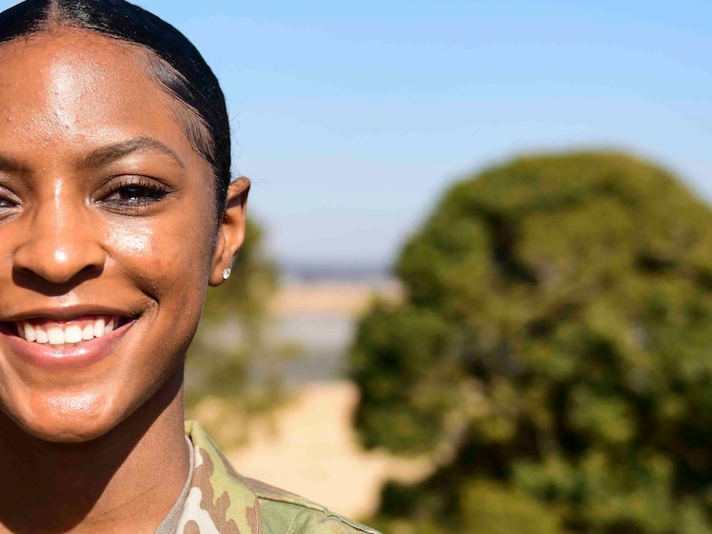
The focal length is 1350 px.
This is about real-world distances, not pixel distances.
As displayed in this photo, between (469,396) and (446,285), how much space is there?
0.74 m

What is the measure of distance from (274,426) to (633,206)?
386 centimetres

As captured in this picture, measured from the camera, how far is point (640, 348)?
27.2 feet

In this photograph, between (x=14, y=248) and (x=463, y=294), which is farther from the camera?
(x=463, y=294)

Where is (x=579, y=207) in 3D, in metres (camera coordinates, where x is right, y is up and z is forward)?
(1.37, 0.35, 8.59)

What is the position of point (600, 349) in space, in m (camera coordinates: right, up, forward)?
(1.47, -0.51, 8.33)

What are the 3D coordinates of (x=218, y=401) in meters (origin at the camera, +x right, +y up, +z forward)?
(-1.09, -1.07, 10.64)

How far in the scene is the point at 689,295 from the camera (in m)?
8.32

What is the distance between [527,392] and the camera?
8488 mm

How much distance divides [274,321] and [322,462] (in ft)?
31.9

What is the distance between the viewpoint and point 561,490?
840cm

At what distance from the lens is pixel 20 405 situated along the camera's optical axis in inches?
56.6

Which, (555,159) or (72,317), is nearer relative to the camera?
(72,317)

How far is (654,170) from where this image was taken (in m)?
8.81

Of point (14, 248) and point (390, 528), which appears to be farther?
point (390, 528)

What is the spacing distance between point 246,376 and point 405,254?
8.17 ft

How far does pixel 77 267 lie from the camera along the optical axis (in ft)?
4.58

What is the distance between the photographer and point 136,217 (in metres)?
1.45

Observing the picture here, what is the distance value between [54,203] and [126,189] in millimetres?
82

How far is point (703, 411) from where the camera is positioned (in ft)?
27.4

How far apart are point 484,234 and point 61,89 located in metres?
7.39
